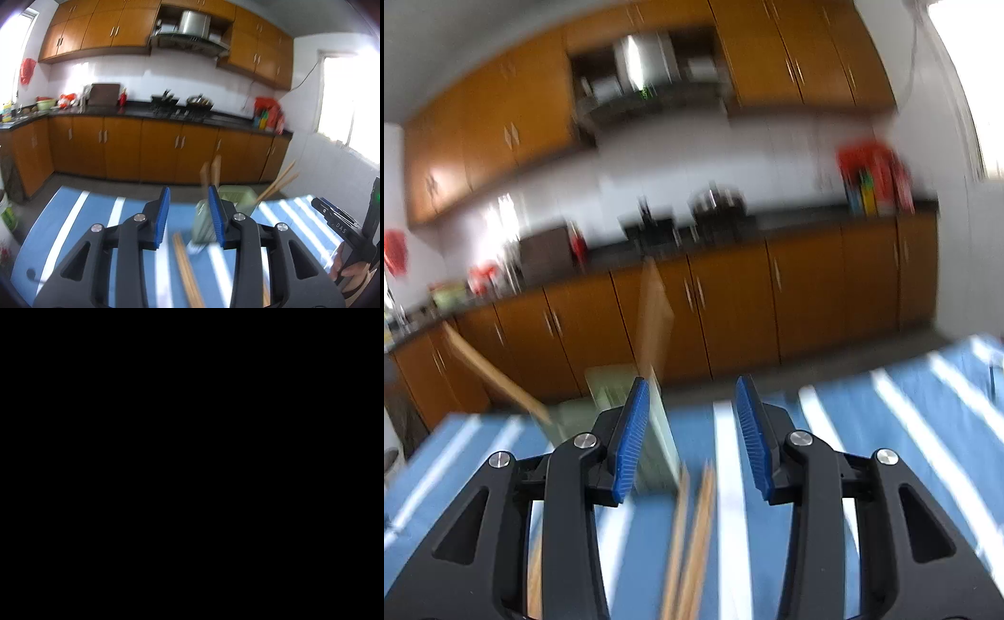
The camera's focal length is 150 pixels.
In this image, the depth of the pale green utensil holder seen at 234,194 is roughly 1.1 feet.
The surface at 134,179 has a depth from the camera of 4.8 feet.
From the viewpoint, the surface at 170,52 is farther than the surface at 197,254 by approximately 4.0 feet.
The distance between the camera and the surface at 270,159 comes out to 5.7 feet.
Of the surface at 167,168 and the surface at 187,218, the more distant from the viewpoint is the surface at 167,168.
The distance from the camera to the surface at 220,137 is 4.8 feet.
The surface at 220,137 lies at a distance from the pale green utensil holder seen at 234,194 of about 3.9 feet.
